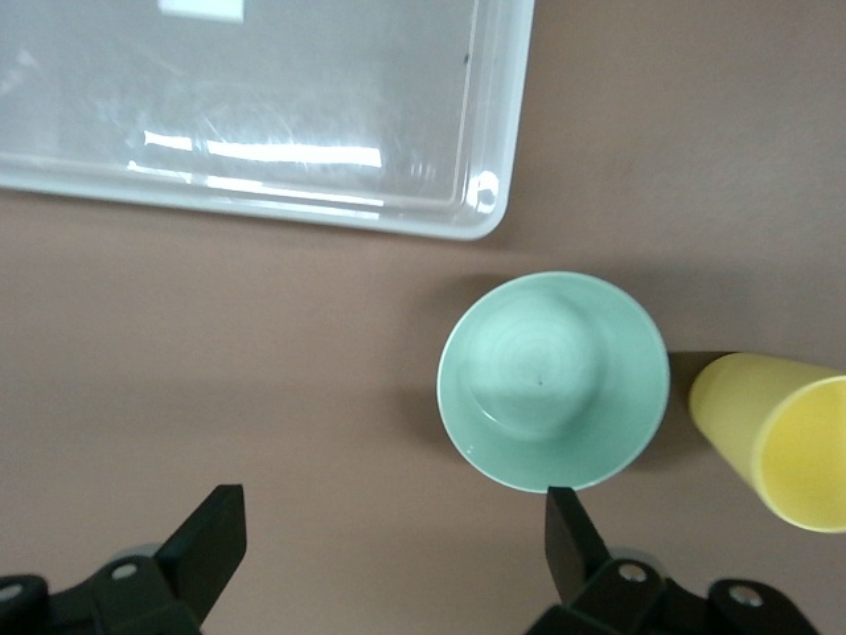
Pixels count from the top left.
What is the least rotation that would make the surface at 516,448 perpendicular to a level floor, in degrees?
18 degrees
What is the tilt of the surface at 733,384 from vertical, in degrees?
7 degrees
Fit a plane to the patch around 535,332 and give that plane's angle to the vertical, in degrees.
89 degrees
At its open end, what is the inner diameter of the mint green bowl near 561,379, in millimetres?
111 mm
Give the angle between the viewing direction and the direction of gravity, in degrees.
10 degrees
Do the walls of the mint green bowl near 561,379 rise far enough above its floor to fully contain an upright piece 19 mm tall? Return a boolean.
true
